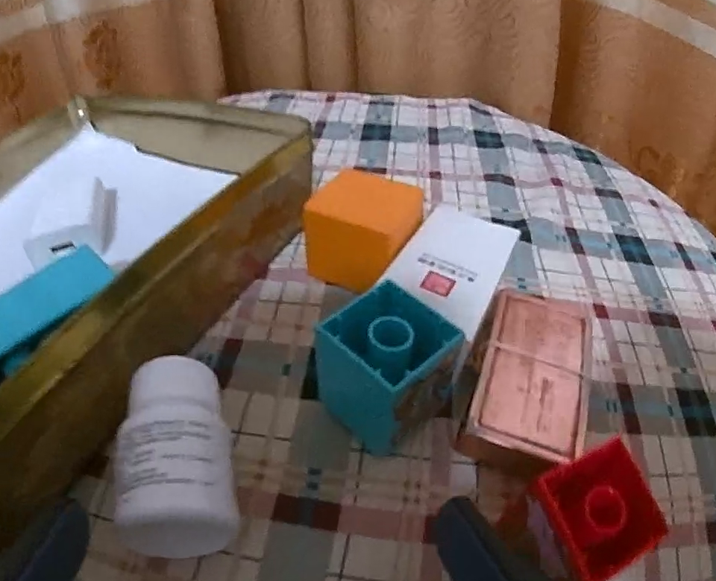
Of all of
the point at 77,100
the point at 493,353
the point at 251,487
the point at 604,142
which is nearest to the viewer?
the point at 251,487

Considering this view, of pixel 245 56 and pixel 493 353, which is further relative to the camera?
pixel 245 56

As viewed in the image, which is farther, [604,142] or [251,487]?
[604,142]

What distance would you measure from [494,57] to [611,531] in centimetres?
38.9

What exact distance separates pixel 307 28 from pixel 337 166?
0.201 meters

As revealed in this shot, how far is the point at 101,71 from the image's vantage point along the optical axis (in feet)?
1.302

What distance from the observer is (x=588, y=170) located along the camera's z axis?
29.4 cm

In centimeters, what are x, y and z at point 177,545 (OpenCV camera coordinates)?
(-4.7, 6.9, 10.2)

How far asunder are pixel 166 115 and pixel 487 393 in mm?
241

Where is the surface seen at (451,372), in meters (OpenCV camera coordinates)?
(0.030, 0.025, 0.139)

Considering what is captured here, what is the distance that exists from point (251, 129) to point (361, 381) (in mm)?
169

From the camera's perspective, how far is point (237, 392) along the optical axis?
0.521ft

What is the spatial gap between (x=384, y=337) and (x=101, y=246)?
0.499 feet

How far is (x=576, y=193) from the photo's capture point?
271 millimetres

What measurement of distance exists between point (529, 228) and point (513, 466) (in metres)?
0.148

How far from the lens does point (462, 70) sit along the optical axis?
0.388 meters

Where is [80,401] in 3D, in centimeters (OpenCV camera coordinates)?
(-8.5, 3.2, 11.9)

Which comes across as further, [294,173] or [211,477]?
[294,173]

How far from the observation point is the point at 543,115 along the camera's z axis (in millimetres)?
381

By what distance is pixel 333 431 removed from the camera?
0.149m

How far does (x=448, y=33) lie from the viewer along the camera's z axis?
36.9 cm

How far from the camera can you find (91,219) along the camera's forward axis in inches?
7.64

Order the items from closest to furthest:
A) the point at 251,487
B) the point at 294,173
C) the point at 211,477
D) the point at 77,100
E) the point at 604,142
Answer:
the point at 211,477
the point at 251,487
the point at 294,173
the point at 77,100
the point at 604,142
